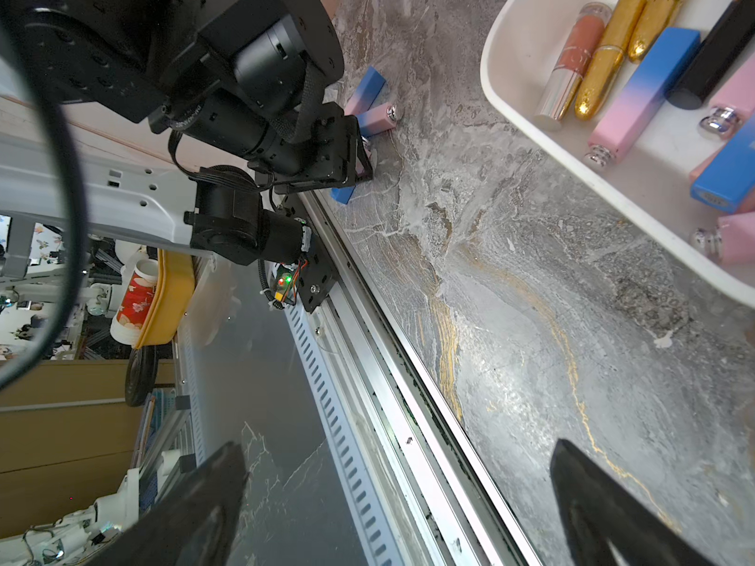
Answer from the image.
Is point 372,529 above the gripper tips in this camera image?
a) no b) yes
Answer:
a
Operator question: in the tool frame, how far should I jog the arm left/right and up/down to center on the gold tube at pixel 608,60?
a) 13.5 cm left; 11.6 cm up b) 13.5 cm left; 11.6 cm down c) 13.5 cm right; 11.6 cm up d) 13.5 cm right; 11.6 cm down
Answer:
c
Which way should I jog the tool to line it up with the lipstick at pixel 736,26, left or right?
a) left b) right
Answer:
b
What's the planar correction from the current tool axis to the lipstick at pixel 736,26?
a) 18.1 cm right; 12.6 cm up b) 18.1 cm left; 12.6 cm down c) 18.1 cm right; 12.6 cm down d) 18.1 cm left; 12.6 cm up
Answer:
a
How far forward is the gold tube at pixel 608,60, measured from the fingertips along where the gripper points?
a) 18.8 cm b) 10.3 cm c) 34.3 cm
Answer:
a
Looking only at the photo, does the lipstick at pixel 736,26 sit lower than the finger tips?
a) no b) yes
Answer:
a
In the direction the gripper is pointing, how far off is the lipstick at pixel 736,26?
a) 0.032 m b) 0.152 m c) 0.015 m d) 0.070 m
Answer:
b
